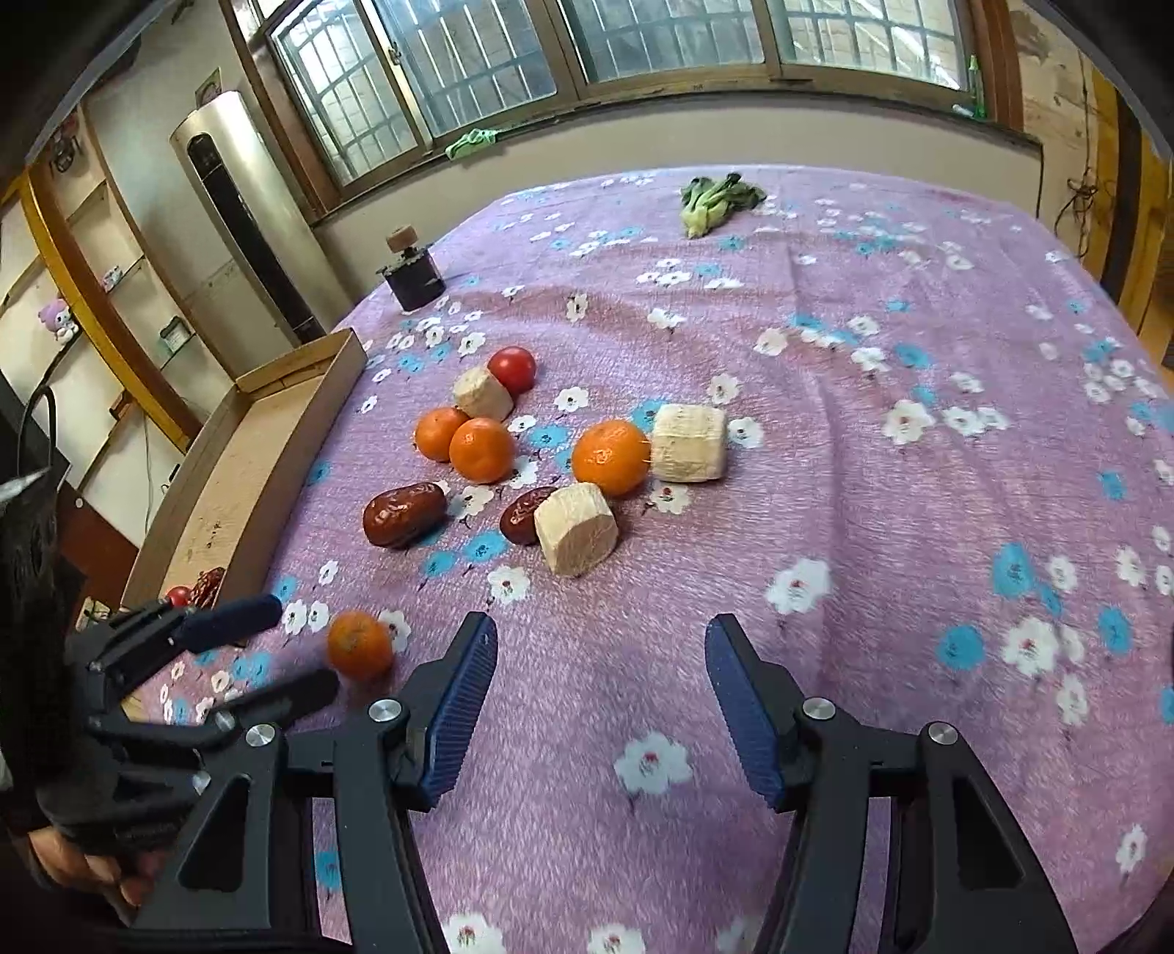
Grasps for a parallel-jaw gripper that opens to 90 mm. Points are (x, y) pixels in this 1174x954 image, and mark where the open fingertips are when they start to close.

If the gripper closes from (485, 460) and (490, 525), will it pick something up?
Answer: No

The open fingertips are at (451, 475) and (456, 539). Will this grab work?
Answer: No

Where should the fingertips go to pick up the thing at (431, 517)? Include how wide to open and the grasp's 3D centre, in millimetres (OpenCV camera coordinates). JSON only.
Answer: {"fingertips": [[409, 578], [412, 481]], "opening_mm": 67, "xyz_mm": [-101, 10, 227]}

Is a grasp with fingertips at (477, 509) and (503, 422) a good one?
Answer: Yes

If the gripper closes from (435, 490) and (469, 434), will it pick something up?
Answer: No

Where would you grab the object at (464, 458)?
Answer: [[482, 511], [502, 420]]

